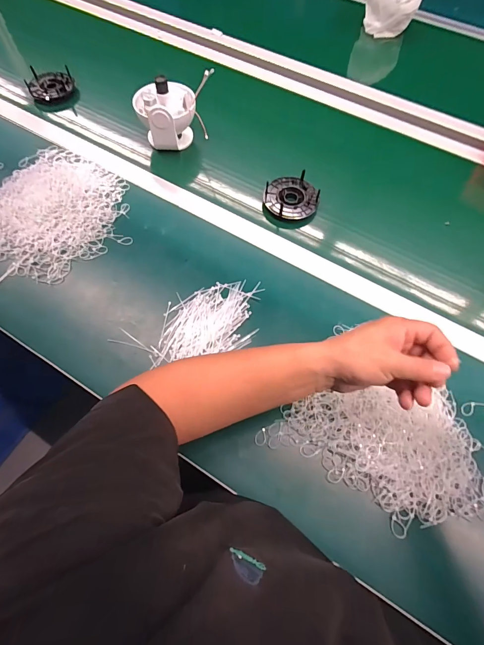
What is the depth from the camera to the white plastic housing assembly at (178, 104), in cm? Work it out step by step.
Edge pixels: (163, 76), (163, 151)
Real span across the line of sight ~ 14.8 cm
Apparent span = 151 - 76 = 75 px
Focal length ~ 330 px
Distance = focal length * real span / apparent span = 330 * 14.8 / 75 = 65.1 cm
